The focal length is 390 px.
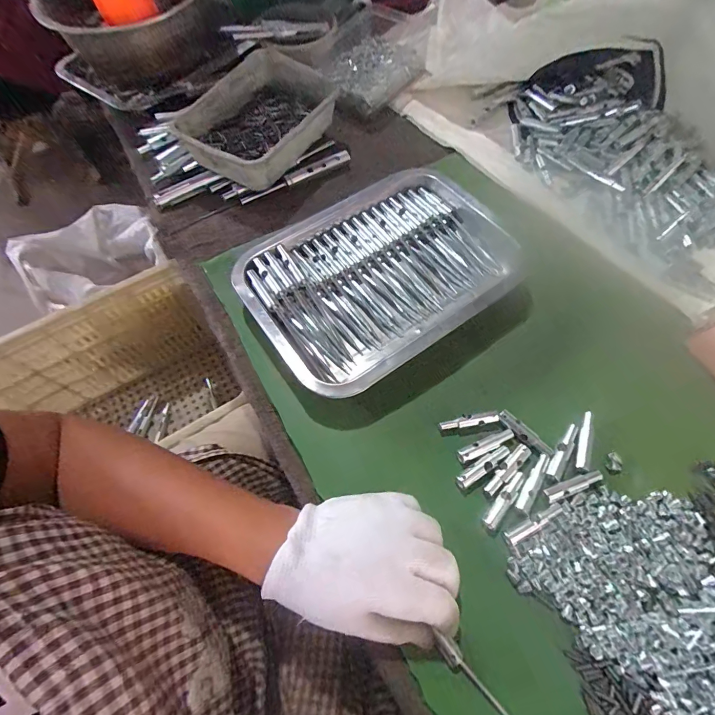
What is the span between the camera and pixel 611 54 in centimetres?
48.2

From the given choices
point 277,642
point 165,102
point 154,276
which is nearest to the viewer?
point 277,642

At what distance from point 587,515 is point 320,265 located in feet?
1.037

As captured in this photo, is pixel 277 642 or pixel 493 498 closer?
pixel 493 498

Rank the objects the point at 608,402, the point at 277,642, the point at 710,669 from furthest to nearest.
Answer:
the point at 608,402 > the point at 277,642 > the point at 710,669

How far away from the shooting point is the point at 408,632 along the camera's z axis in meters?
0.255

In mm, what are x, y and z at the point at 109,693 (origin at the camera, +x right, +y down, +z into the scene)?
(-117, 158, 183)

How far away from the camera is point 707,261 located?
0.405 m

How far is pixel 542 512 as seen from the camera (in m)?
0.300

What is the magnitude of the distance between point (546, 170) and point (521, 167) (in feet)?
0.096

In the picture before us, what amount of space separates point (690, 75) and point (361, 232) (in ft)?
1.323

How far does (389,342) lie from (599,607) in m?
0.255

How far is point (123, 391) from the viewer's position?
983 millimetres

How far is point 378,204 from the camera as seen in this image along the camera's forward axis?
425mm

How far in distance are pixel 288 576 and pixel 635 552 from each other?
0.829 feet

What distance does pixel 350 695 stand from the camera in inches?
13.62

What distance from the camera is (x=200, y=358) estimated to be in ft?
3.436

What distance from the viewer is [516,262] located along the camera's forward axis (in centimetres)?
40.0

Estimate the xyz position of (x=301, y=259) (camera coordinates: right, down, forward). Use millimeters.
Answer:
(-56, -98, 389)

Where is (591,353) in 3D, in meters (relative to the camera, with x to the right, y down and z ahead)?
(0.248, -0.005, 0.411)

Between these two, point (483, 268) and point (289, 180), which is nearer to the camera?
point (483, 268)

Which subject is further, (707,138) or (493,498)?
(707,138)

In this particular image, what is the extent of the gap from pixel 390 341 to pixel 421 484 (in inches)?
5.22
